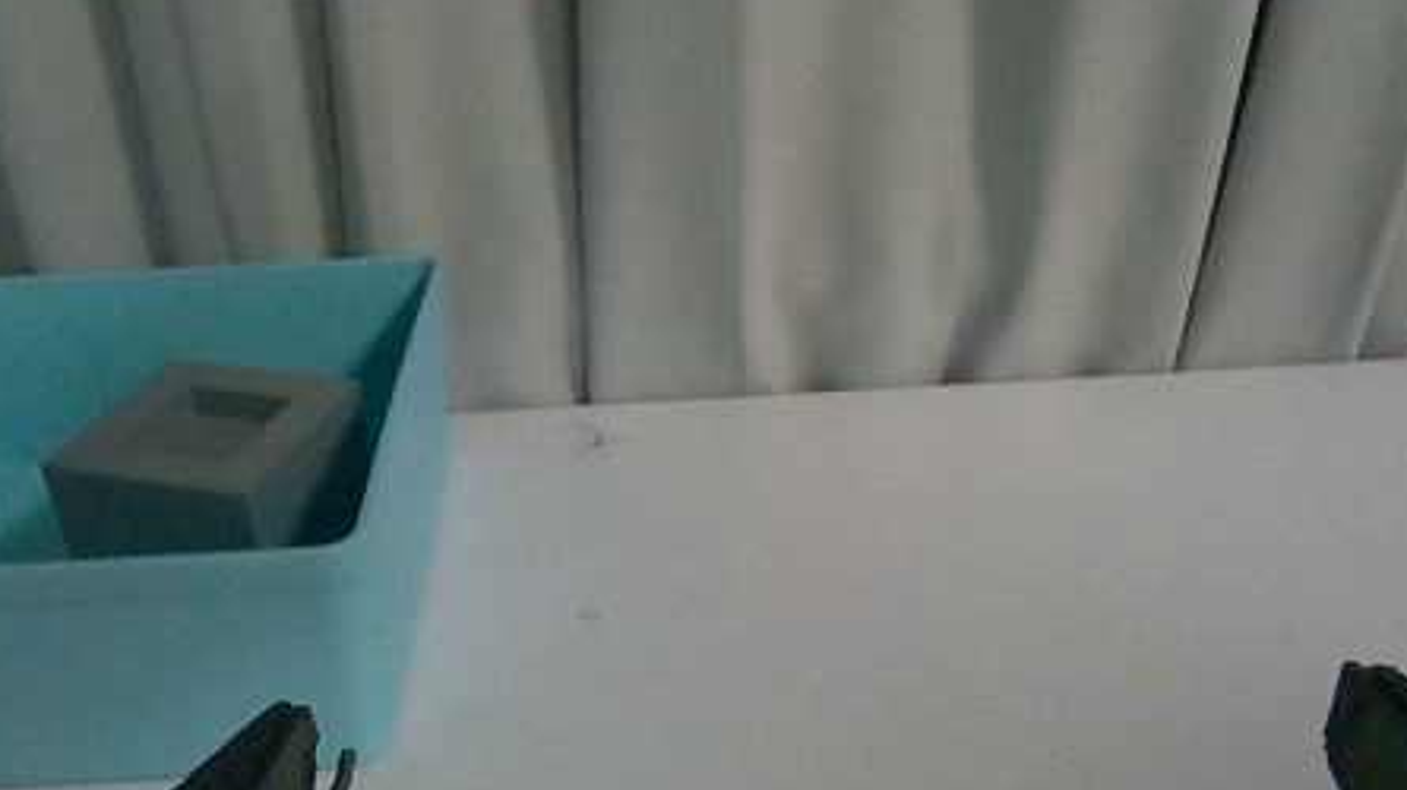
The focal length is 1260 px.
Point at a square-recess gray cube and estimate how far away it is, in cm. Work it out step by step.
Position in the image: (216, 456)
Edge pixels: (45, 463), (339, 452)
Size in the image = √((339 − 45)² + (463 − 452)²) = 294 px
Real size ≈ 11.0 cm
Distance from the camera = focal length × real size / size in the image = 1260 × 11.0 / 294 = 47.1 cm
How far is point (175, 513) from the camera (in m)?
0.48
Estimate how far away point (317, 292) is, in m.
0.60
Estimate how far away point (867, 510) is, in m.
0.60
